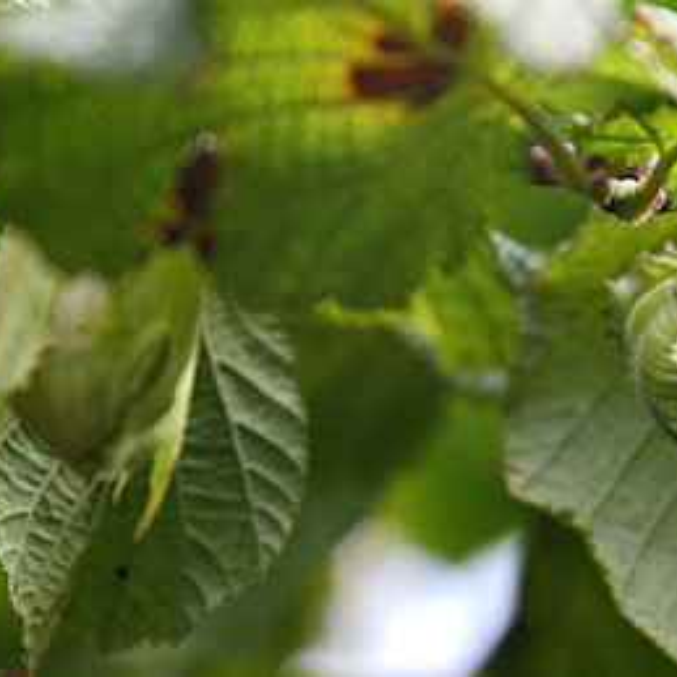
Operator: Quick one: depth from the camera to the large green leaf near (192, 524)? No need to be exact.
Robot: 13in
